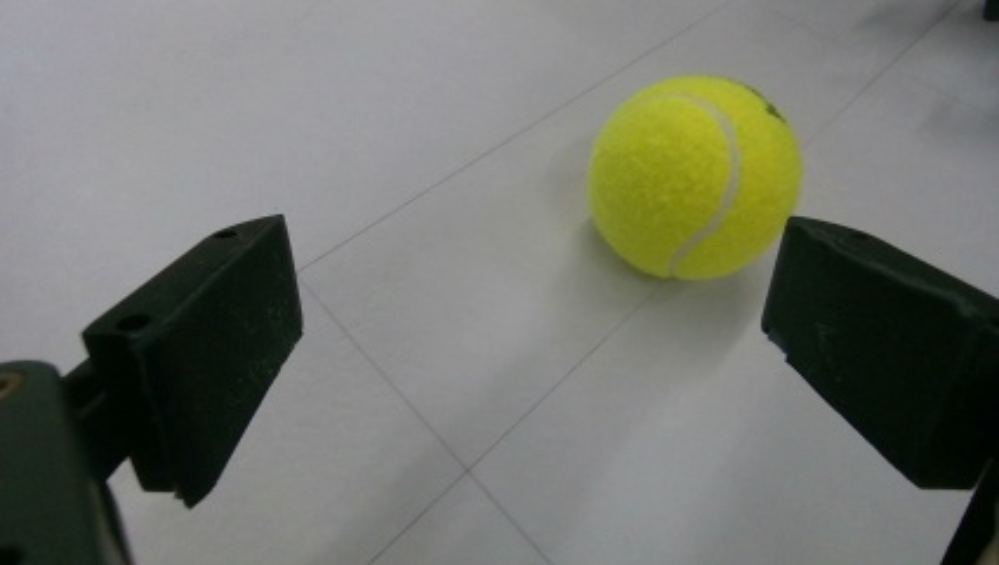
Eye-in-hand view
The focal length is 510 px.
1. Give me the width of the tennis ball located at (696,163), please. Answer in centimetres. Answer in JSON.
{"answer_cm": 6.1}
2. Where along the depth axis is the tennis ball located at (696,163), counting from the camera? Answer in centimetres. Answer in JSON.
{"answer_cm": 14.2}
